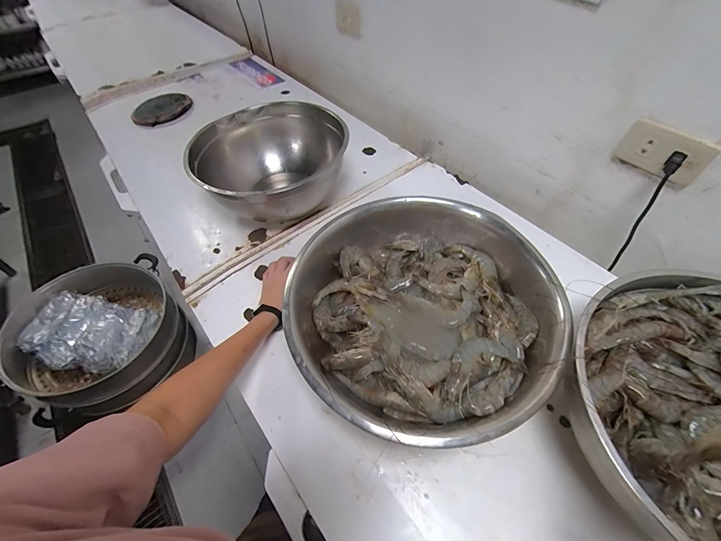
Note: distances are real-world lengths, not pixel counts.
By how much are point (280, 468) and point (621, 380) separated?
45.8 cm

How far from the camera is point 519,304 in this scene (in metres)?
0.486

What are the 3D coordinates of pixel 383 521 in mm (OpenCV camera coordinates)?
(29, 317, 411)

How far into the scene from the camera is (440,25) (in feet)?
2.675

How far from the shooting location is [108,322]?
1.267 metres

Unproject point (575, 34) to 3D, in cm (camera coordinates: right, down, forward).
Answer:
(38.3, -41.9, 58.0)

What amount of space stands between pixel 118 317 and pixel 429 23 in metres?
1.474

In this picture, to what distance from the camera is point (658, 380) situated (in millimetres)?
398

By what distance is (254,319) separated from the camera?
1.740 ft

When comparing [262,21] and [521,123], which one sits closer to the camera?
[521,123]

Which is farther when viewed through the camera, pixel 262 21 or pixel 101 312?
pixel 262 21

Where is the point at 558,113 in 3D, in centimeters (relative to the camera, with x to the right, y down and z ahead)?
(40.0, -31.8, 66.0)

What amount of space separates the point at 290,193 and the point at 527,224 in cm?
50.2

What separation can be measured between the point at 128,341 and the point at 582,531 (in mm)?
1412

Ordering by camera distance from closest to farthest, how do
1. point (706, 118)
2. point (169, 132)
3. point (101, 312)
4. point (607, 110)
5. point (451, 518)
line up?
1. point (451, 518)
2. point (706, 118)
3. point (607, 110)
4. point (169, 132)
5. point (101, 312)

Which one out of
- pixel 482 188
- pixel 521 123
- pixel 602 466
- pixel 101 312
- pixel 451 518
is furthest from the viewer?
pixel 101 312

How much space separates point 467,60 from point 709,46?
0.453 meters

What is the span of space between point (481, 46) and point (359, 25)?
18.10 inches

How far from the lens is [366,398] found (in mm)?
415

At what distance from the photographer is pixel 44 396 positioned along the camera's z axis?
1.126 m

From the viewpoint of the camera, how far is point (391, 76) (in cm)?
100.3

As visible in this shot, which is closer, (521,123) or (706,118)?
(706,118)

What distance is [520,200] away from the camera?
80.8 cm
